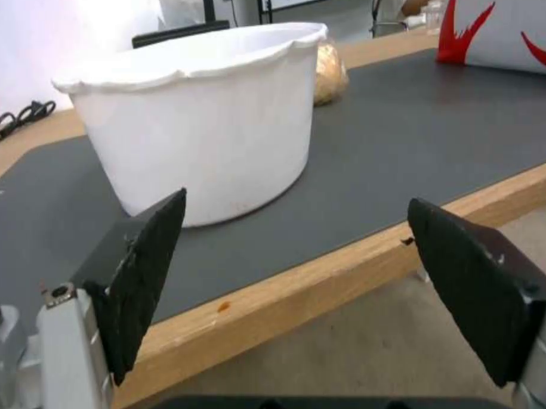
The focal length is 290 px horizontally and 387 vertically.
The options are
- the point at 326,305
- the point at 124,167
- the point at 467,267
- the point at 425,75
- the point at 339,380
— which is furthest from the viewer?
the point at 339,380

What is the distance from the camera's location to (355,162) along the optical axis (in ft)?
0.924

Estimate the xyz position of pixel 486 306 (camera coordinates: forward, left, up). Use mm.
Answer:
(84, -63, -23)

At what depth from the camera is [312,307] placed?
18.1cm

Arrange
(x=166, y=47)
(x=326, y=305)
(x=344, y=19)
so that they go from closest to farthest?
1. (x=326, y=305)
2. (x=166, y=47)
3. (x=344, y=19)

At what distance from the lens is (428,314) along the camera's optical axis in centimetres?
109.4

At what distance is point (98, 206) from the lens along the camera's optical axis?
28.0cm

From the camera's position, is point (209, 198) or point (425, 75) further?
point (425, 75)

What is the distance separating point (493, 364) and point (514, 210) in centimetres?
18.9

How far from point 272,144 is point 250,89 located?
0.042 metres

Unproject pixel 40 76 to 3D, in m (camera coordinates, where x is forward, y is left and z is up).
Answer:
(0.640, 0.521, 0.216)

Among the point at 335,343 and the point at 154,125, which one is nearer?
the point at 154,125

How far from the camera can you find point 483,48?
441 mm

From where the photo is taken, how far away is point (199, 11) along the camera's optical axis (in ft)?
2.074

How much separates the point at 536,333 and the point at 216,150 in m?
0.178

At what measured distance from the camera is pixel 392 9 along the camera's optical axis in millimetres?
2033

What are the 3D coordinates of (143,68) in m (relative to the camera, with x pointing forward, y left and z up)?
(0.332, 0.149, 0.118)

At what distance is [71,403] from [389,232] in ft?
0.617

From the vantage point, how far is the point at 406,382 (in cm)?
92.3

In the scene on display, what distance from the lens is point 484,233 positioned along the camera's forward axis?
93 millimetres

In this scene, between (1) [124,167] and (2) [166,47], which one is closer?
(1) [124,167]

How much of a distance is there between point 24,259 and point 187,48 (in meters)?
0.238

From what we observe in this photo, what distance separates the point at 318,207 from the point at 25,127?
2.148ft
